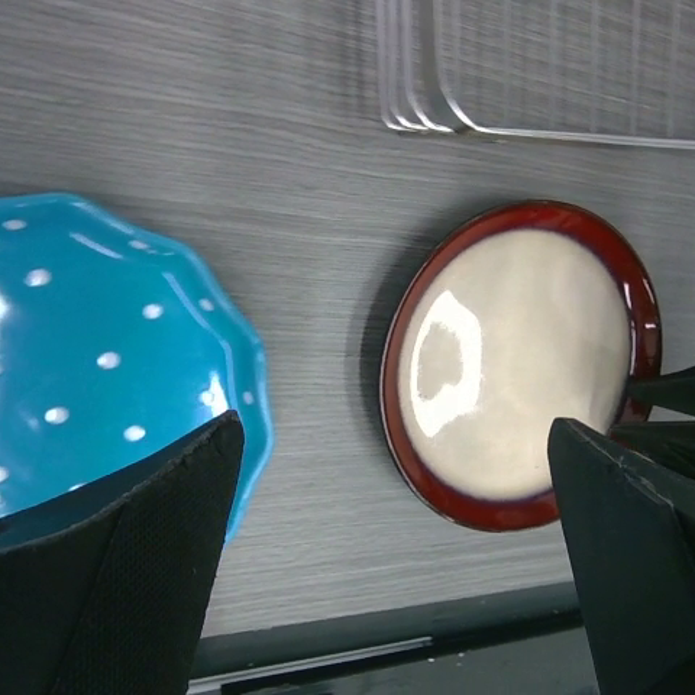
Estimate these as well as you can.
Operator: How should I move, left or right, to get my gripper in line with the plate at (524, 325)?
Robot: right
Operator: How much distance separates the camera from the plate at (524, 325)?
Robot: about 0.35 metres
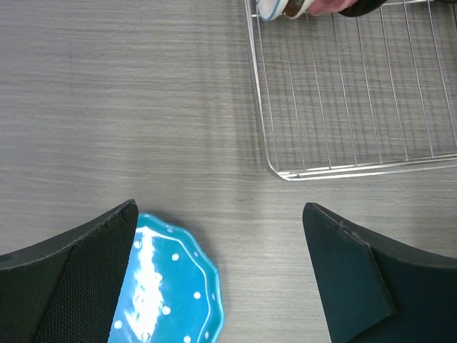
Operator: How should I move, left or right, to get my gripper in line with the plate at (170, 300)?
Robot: left
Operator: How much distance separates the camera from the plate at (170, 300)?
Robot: about 0.31 metres
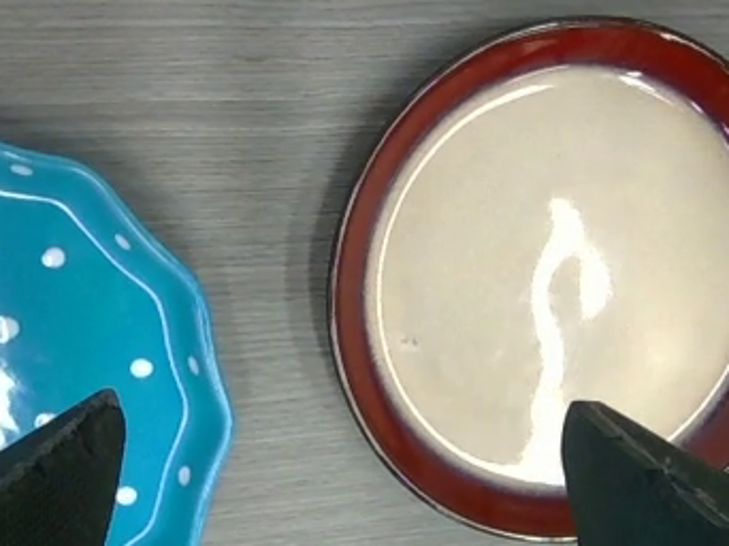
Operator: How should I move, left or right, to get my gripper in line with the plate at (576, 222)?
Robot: right
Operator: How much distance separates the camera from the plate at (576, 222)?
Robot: about 0.33 metres
